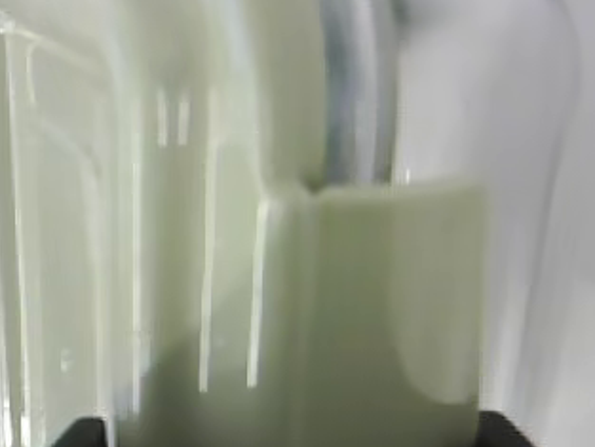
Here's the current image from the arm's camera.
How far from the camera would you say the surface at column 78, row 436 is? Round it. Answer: 0.11 m
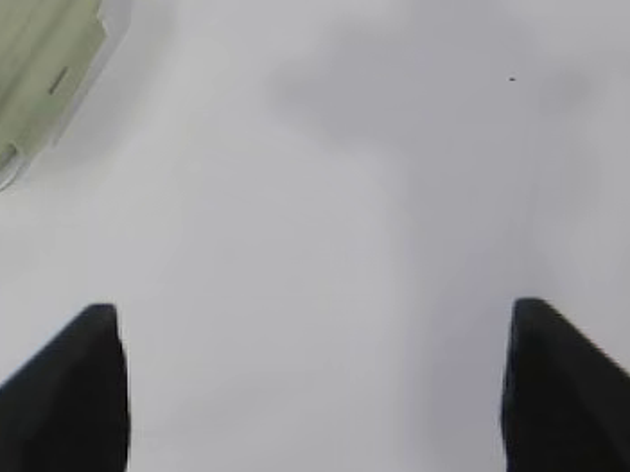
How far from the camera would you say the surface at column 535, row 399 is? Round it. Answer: 0.11 m
